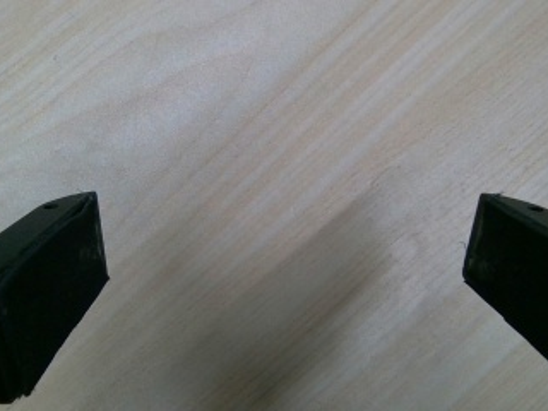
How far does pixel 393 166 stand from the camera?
130 millimetres

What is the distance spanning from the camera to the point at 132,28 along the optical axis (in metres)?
0.124

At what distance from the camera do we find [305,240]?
4.93 inches

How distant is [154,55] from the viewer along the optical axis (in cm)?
12.4

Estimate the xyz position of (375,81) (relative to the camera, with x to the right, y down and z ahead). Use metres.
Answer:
(0.035, -0.043, 0.131)

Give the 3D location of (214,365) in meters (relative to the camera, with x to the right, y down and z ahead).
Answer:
(-0.019, 0.052, 0.120)

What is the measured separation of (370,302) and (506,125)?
0.079m

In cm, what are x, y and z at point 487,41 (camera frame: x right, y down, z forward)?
(7.6, -5.9, 13.6)

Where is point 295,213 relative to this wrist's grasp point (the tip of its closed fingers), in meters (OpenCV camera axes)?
(0.002, 0.001, 0.014)

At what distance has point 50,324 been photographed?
0.066 metres

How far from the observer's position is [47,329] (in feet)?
0.215

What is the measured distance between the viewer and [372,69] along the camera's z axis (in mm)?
131

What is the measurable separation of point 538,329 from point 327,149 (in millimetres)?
76

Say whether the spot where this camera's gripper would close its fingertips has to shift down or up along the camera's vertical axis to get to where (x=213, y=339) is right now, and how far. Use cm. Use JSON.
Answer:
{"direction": "down", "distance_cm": 4.2}

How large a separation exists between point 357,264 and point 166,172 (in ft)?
0.232

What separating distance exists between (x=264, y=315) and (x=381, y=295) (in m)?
0.040

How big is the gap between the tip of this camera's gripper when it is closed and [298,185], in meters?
0.017

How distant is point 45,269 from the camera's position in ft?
0.211

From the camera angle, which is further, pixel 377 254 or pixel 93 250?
pixel 377 254

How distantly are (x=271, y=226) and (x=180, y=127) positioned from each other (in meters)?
0.045

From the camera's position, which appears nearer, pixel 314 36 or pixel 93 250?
pixel 93 250

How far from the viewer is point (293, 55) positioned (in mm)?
129

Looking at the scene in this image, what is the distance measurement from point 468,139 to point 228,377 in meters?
0.115

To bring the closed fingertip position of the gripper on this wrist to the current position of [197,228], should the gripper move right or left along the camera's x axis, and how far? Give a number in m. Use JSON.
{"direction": "left", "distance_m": 0.030}

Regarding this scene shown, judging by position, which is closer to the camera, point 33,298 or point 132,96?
point 33,298
